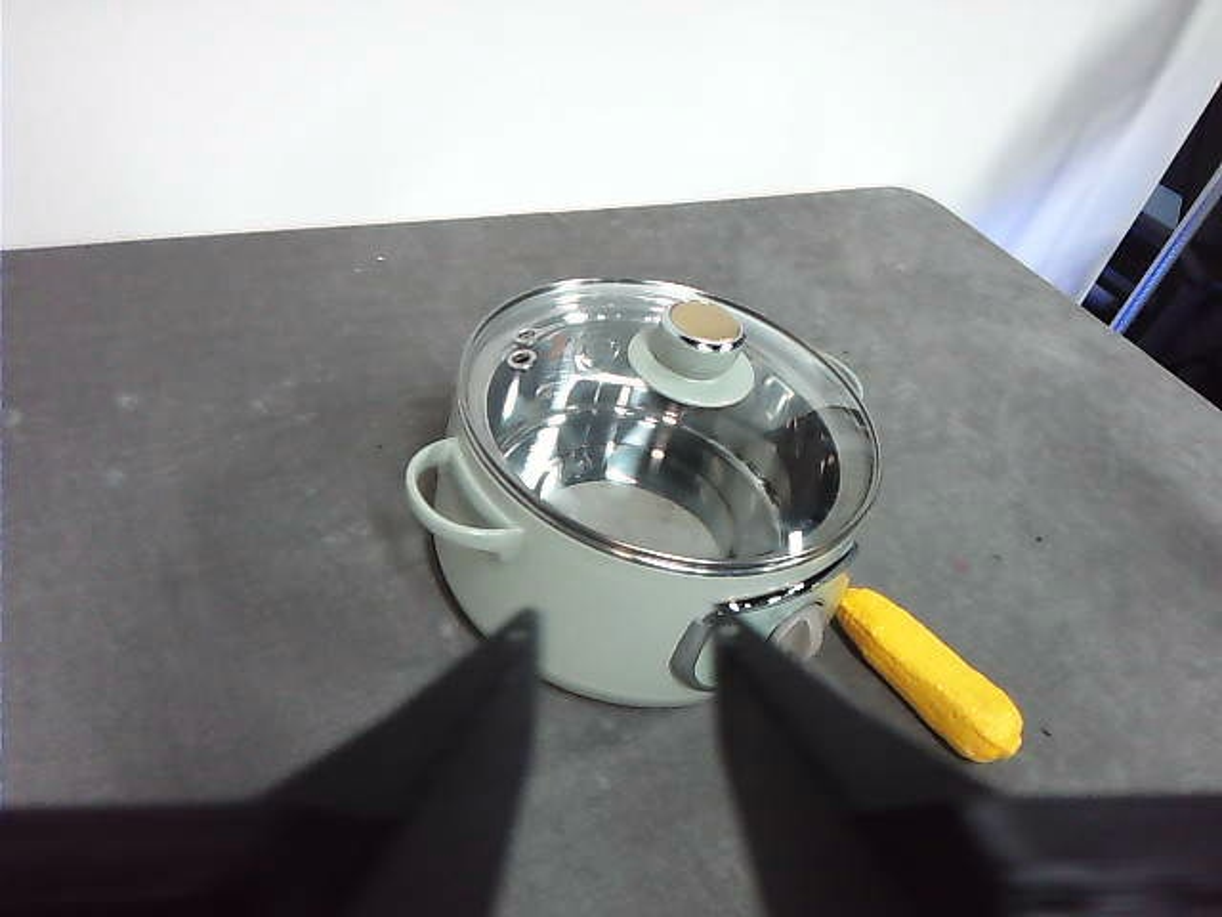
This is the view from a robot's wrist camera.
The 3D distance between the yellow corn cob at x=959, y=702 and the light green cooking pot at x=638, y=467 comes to 245 mm.
